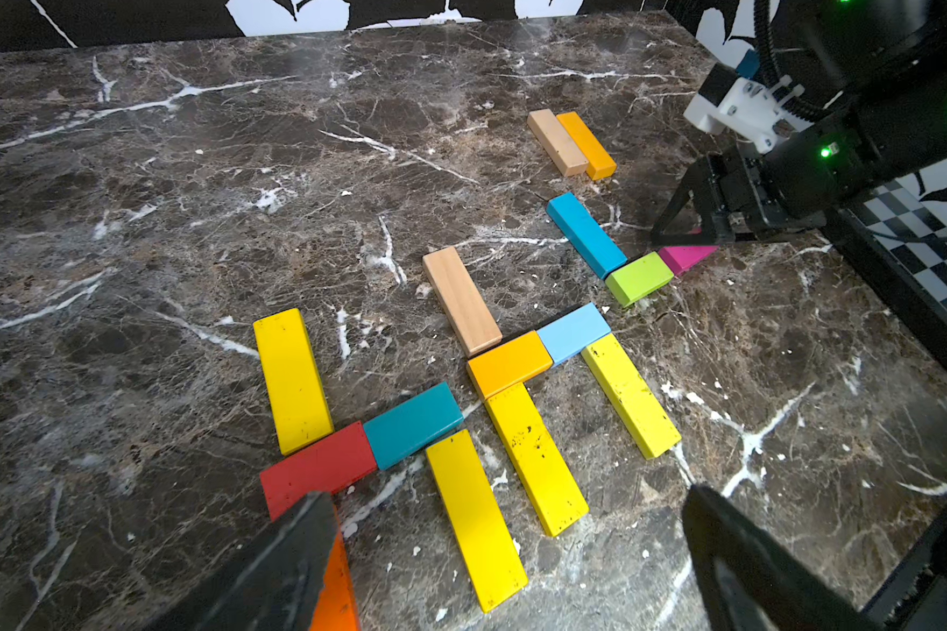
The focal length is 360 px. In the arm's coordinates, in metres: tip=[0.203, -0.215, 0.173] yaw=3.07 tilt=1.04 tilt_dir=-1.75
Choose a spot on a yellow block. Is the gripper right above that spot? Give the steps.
Yellow block: at (475, 516)
Spot straight below the gripper: (457, 525)
Gap right in the picture ≈ 0.011 m
Gap up in the picture ≈ 0.005 m
Picture right, in the arm's axes = (cos(yaw), sin(yaw)) = (cos(3.07), sin(3.07)) = (-0.997, 0.072)
Picture up, in the arm's axes = (-sin(yaw), cos(yaw)) = (-0.072, -0.997)
Move = gap right × picture right + gap up × picture up = 0.011 × (-0.997, 0.072) + 0.005 × (-0.072, -0.997) = (-0.011, -0.004) m
New position = tip + move = (0.203, -0.215) + (-0.011, -0.004) = (0.192, -0.219) m
Length of the move = √((-0.011)² + (-0.004)²) = 0.012 m
Lined up (within 0.02 m)? 0.012 < 0.02, so yes
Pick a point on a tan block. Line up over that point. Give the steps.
Tan block: at (460, 302)
Spot straight below the gripper: (457, 525)
Gap right in the picture ≈ -0.007 m
Gap up in the picture ≈ 0.144 m
Picture right, in the arm's axes = (cos(yaw), sin(yaw)) = (cos(3.07), sin(3.07)) = (-0.997, 0.072)
Picture up, in the arm's axes = (-sin(yaw), cos(yaw)) = (-0.072, -0.997)
Move = gap right × picture right + gap up × picture up = -0.007 × (-0.997, 0.072) + 0.144 × (-0.072, -0.997) = (-0.003, -0.144) m
New position = tip + move = (0.203, -0.215) + (-0.003, -0.144) = (0.200, -0.359) m
Length of the move = √((-0.003)² + (-0.144)²) = 0.144 m
Lined up already (within 0.02 m)? 0.144 ≥ 0.02, so no
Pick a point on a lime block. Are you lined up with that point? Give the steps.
Lime block: at (638, 276)
Spot straight below the gripper: (457, 525)
Gap right in the picture ≈ 0.153 m
Gap up in the picture ≈ 0.185 m
Picture right, in the arm's axes = (cos(yaw), sin(yaw)) = (cos(3.07), sin(3.07)) = (-0.997, 0.072)
Picture up, in the arm's axes = (-sin(yaw), cos(yaw)) = (-0.072, -0.997)
Move = gap right × picture right + gap up × picture up = 0.153 × (-0.997, 0.072) + 0.185 × (-0.072, -0.997) = (-0.166, -0.173) m
New position = tip + move = (0.203, -0.215) + (-0.166, -0.173) = (0.037, -0.388) m
Length of the move = √((-0.166)² + (-0.173)²) = 0.240 m
Lined up (within 0.02 m)? 0.240 ≥ 0.02, so no
